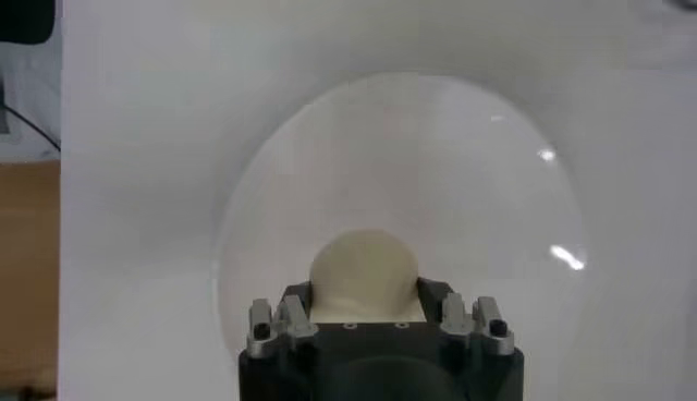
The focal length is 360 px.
Seen from the camera, the spot at column 664, row 348 lies further off than the spot at column 176, row 46 by about 4.2 inches.
The estimated depth of the spot at column 47, row 355 from the camera is 37.4 inches.
For the spot at column 363, row 179 versus the spot at column 576, row 170, closer to the camera is the spot at column 363, row 179.
Measured point to point, the spot at column 664, row 348 and the spot at column 237, row 131 are 18.5 inches apart.
The range from the camera to the spot at column 146, row 157 is 10.3 inches.
From the viewpoint of this photo, the spot at column 237, row 131 is 10.8 inches away.
